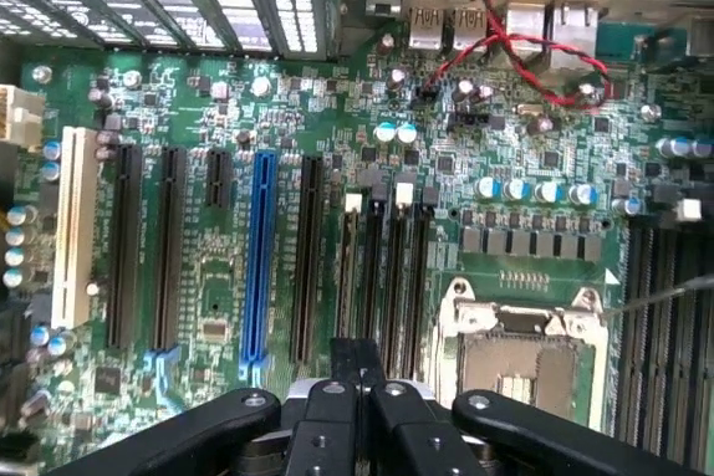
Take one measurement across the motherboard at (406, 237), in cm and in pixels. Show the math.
True size ≈ 27.4 cm
Endpoints: (7, 261), (629, 225)
Size in the image = √((629 − 7)² + (261 − 225)²) = 623 px
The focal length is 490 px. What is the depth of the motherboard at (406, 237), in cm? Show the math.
Distance from the camera = focal length × true size / size in the image = 490 × 27.4 / 623 = 21.6 cm
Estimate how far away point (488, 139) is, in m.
0.215
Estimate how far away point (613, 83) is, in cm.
21.3
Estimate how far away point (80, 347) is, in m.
0.223
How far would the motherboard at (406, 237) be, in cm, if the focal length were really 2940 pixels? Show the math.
Distance from the camera = focal length × true size / size in the image = 2940 × 27.4 / 623 = 129.3 cm
